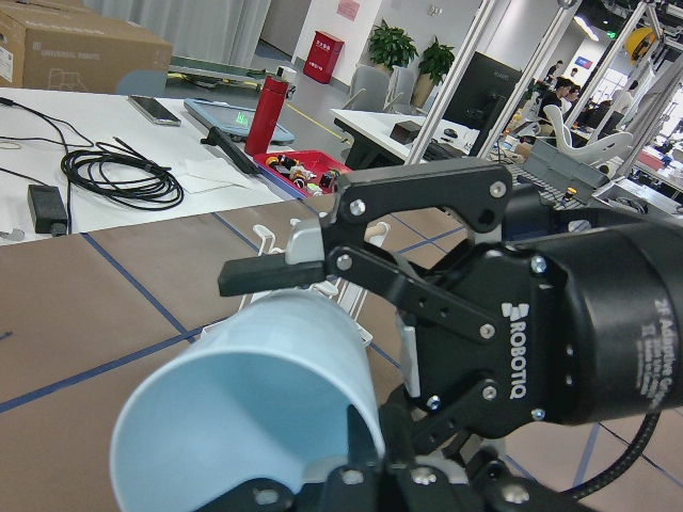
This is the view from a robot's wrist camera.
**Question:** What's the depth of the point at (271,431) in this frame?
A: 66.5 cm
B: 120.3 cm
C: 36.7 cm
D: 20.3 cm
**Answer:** D

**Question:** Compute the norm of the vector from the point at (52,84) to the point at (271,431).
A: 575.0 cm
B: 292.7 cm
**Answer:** B

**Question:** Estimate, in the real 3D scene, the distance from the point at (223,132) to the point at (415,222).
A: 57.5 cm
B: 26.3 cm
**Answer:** A

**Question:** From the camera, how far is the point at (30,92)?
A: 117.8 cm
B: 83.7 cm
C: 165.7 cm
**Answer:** A

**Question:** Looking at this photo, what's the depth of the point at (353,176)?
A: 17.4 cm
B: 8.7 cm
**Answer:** A

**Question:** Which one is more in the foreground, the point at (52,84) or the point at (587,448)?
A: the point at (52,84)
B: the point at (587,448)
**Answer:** B

